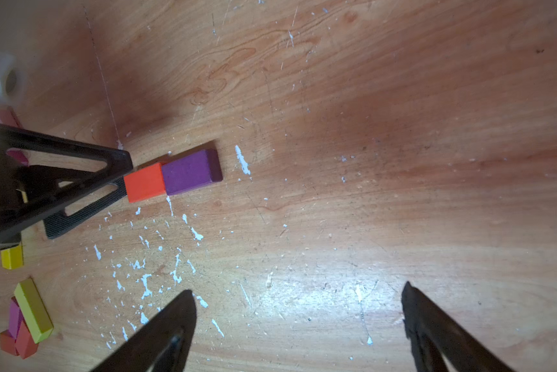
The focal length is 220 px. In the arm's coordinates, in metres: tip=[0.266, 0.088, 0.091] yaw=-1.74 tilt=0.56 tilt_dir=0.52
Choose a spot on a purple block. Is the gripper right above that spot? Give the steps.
Purple block: pixel (195, 171)
Spot straight below the gripper: (338, 243)
Gap right in the image ≈ -0.130 m
Gap up in the image ≈ 0.051 m
Image right, in the arm's axes = (cos(yaw), sin(yaw)) = (cos(-1.74), sin(-1.74)) = (-0.168, -0.986)
Image up, in the arm's axes = (-sin(yaw), cos(yaw)) = (0.986, -0.168)
Move = gap right × image right + gap up × image up = -0.130 × (-0.168, -0.986) + 0.051 × (0.986, -0.168) = (0.072, 0.120) m
Goal = tip + move = (0.266, 0.088) + (0.072, 0.120) = (0.338, 0.208) m
Distance to move = √(0.072² + 0.120²) = 0.140 m
Lined up (within 0.02 m)? 0.140 ≥ 0.02, so no
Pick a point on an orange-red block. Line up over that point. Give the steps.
Orange-red block: pixel (145, 187)
Spot straight below the gripper: (338, 243)
Gap right in the image ≈ -0.198 m
Gap up in the image ≈ 0.034 m
Image right, in the arm's axes = (cos(yaw), sin(yaw)) = (cos(-1.74), sin(-1.74)) = (-0.168, -0.986)
Image up, in the arm's axes = (-sin(yaw), cos(yaw)) = (0.986, -0.168)
Move = gap right × image right + gap up × image up = -0.198 × (-0.168, -0.986) + 0.034 × (0.986, -0.168) = (0.067, 0.190) m
Goal = tip + move = (0.266, 0.088) + (0.067, 0.190) = (0.333, 0.278) m
Distance to move = √(0.067² + 0.190²) = 0.201 m
Already lined up (within 0.02 m)? 0.201 ≥ 0.02, so no
